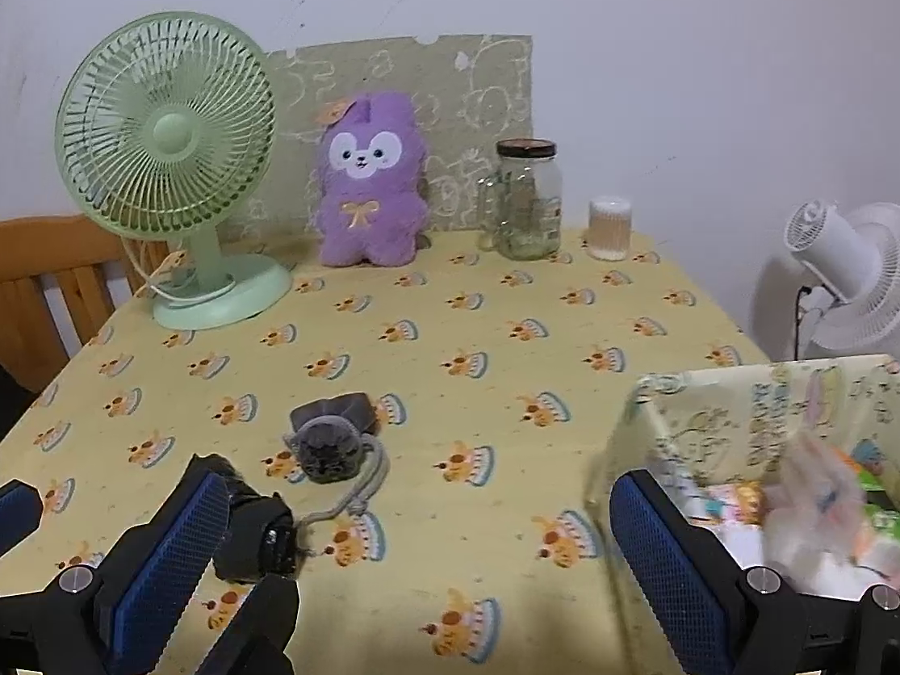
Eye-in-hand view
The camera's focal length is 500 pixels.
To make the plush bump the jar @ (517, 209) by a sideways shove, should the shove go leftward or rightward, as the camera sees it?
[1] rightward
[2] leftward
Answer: 1
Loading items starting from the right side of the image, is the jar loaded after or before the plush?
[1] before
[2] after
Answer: 1
